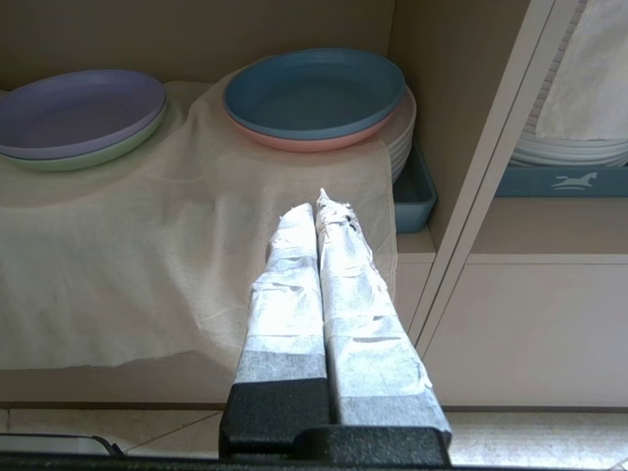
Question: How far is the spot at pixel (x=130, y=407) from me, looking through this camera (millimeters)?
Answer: Depth: 684 mm.

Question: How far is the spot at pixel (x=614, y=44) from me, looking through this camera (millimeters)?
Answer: Depth: 366 mm.

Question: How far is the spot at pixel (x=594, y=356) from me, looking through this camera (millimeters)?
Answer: Depth: 607 mm.

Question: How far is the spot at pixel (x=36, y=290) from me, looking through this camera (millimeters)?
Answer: Depth: 418 mm.

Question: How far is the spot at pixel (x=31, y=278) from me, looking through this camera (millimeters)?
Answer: Depth: 405 mm.

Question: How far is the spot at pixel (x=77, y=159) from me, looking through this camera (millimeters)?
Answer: Depth: 389 mm.

